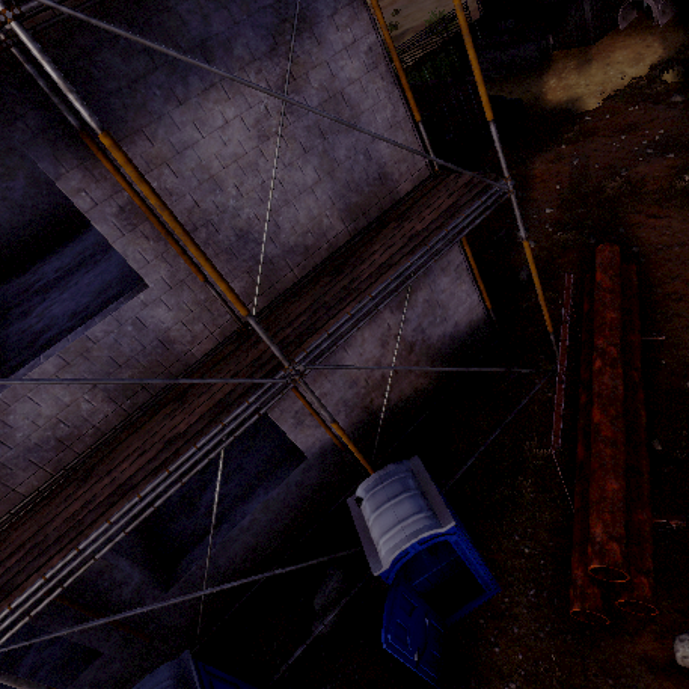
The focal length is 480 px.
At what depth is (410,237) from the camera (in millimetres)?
6632

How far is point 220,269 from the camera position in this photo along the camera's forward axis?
6.72m

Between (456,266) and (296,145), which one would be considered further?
(456,266)

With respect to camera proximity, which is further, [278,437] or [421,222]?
[278,437]

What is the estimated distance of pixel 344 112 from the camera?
6.79m

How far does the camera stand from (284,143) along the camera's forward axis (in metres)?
6.54

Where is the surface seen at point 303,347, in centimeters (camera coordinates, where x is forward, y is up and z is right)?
(598, -2, -47)

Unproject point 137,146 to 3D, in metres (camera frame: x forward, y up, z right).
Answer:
(5.74, 2.29, -2.34)

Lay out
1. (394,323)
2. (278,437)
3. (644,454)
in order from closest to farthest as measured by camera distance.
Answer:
1. (644,454)
2. (394,323)
3. (278,437)

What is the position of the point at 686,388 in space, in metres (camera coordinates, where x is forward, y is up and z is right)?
(7.69, -0.74, 5.86)

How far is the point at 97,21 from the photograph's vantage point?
147 inches

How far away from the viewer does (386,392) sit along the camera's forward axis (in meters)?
8.89

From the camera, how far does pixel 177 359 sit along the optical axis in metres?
6.87

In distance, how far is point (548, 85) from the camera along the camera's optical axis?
18.1m

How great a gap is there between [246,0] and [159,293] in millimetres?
3704

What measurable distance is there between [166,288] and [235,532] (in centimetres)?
434

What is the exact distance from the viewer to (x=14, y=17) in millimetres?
3548

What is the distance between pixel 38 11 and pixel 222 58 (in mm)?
1799

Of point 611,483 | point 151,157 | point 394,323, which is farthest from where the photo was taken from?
point 394,323

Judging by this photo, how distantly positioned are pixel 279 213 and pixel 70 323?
5.49 m

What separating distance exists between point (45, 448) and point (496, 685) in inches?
255

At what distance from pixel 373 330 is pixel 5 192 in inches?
514

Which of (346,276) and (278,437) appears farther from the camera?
(278,437)
